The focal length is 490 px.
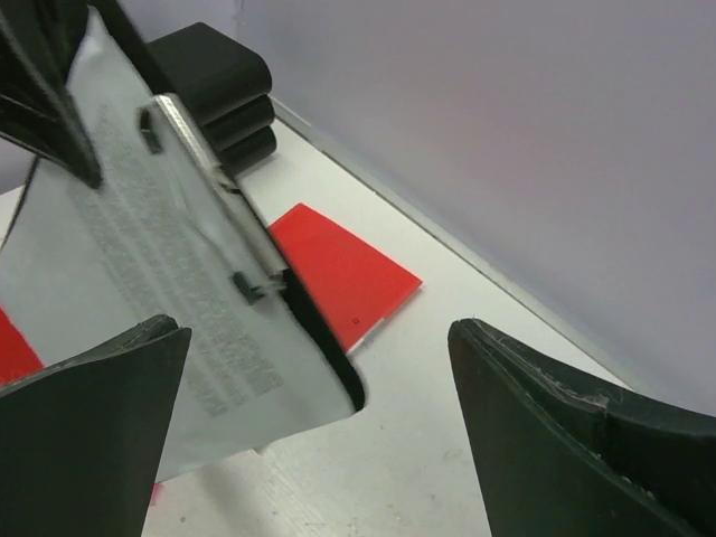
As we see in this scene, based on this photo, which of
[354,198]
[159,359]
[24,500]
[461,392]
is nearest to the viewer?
[24,500]

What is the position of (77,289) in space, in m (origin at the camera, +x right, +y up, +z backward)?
(-0.180, -0.013, -0.298)

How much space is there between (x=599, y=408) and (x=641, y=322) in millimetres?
627

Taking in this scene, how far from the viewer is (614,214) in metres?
0.57

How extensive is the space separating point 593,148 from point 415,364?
32.6 centimetres

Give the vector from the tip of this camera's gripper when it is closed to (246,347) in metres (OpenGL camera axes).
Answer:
(-0.038, -0.018, -0.072)

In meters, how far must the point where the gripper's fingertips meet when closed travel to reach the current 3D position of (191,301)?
0.11

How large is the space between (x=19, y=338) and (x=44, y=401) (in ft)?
2.10

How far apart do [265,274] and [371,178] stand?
0.67 metres

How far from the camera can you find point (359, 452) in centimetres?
55.8

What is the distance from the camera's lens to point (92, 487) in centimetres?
8.7

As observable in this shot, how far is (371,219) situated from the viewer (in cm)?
78.4

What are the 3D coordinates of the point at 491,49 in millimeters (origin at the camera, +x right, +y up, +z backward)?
(154, 253, -571)

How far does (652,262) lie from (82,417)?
615 millimetres

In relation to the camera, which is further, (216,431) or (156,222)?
(216,431)

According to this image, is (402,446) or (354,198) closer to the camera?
(402,446)

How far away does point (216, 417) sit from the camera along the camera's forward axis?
0.838ft

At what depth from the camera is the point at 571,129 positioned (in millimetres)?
552

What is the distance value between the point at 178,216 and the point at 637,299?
1.892 feet

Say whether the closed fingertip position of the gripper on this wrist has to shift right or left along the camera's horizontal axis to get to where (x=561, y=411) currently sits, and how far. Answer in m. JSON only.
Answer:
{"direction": "right", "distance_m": 0.048}

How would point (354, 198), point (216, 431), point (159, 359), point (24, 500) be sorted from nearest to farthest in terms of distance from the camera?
point (24, 500)
point (159, 359)
point (216, 431)
point (354, 198)

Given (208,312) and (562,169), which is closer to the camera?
(208,312)

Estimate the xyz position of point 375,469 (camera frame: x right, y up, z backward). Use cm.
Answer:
(1.9, -22.6, -54.8)

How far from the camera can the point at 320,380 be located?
0.20 metres

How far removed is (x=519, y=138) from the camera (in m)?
0.61

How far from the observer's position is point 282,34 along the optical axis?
84.8cm

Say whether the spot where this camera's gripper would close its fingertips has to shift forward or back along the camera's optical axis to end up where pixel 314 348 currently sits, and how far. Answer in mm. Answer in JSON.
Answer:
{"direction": "forward", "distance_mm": 49}
